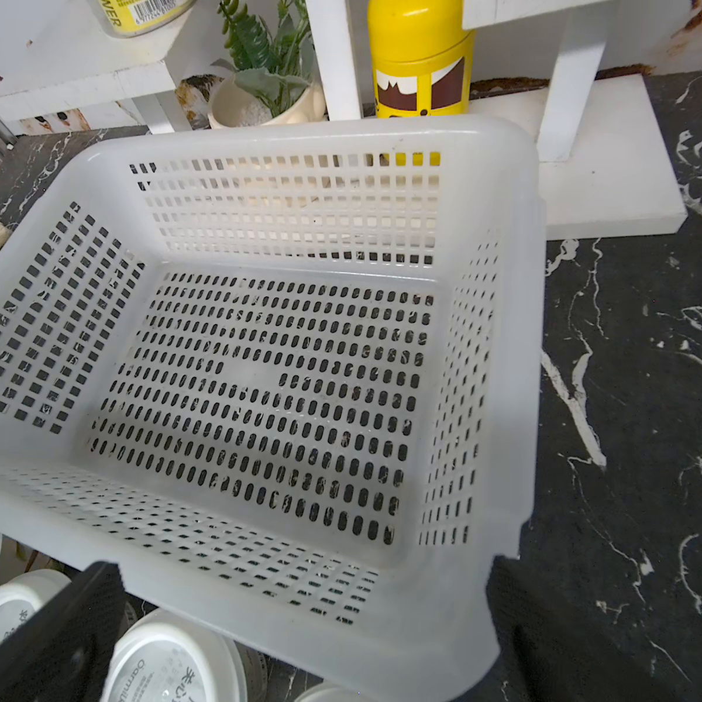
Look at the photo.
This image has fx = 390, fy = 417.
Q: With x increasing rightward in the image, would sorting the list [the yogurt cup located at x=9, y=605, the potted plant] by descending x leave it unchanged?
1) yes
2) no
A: 2
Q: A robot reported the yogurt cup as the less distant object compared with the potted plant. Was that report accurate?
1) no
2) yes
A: 2
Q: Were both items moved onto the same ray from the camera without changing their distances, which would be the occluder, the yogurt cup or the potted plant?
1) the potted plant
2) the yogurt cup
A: 2
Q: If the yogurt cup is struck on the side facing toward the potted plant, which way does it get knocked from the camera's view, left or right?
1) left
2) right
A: 1
